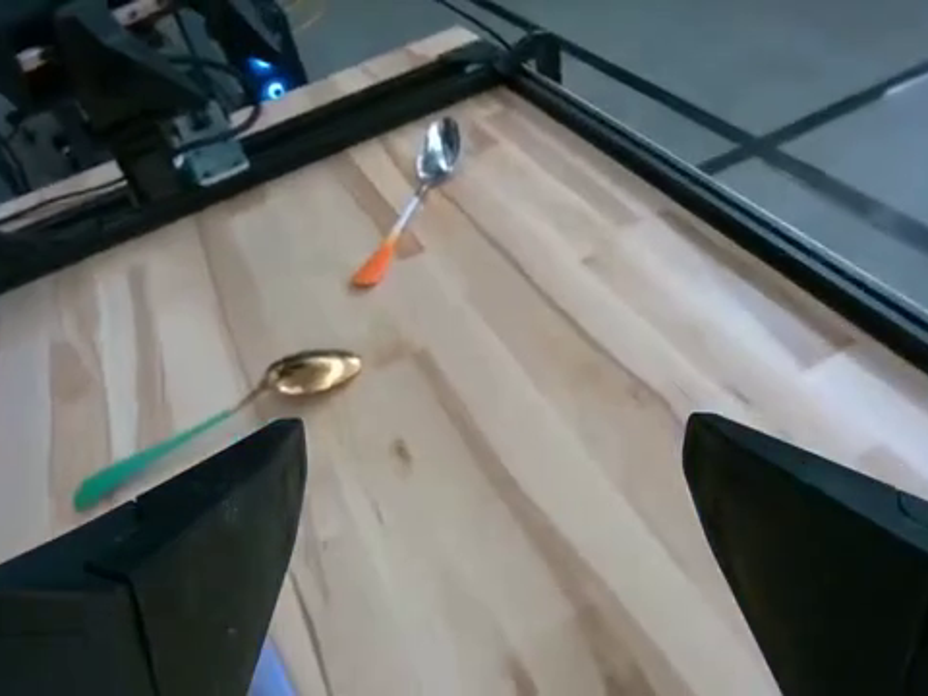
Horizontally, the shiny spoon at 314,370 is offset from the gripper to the left.
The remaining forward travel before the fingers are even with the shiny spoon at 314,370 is 30.0 cm.
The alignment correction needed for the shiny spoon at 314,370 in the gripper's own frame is 10.5 cm left and 11.1 cm down.
